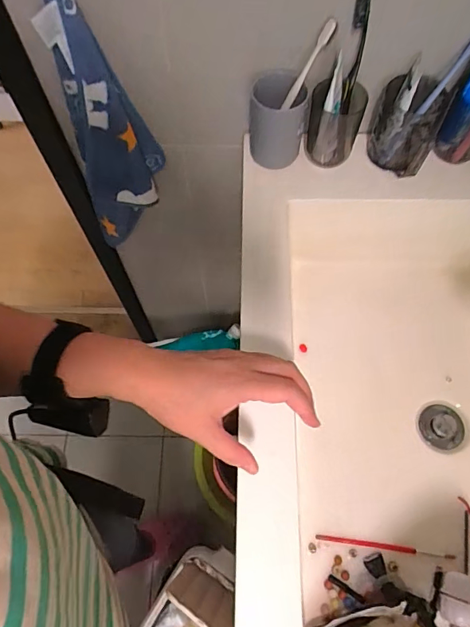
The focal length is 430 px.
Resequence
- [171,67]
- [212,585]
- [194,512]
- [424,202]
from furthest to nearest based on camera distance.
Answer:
[194,512], [212,585], [171,67], [424,202]

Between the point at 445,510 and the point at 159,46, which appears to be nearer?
the point at 445,510

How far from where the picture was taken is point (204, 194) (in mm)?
844

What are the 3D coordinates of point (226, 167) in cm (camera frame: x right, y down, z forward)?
(-1.5, -25.7, 76.2)

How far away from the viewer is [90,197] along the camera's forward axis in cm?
77.3

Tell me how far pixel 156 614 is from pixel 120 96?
39.47 inches

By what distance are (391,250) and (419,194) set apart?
0.115 metres

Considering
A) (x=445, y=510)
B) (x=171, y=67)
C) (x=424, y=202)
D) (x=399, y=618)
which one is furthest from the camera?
(x=171, y=67)

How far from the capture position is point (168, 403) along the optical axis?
0.342 metres

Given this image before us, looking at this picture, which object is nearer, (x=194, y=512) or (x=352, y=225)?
(x=352, y=225)

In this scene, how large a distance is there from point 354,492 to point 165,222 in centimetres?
63.9

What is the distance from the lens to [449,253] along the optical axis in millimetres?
722

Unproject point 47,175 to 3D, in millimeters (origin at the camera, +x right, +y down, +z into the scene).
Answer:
(-903, -663, 2088)

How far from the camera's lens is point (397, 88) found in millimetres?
584

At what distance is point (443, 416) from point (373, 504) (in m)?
0.161

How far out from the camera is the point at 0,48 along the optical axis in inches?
21.18

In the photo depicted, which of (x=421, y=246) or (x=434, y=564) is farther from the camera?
(x=421, y=246)

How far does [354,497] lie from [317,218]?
1.261 ft

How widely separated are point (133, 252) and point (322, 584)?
0.774m

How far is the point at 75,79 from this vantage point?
1.847 ft

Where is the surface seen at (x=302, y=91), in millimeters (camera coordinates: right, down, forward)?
(87, -283, 554)

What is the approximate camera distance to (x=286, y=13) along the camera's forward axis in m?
0.729

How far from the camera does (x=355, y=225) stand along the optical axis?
2.119 ft
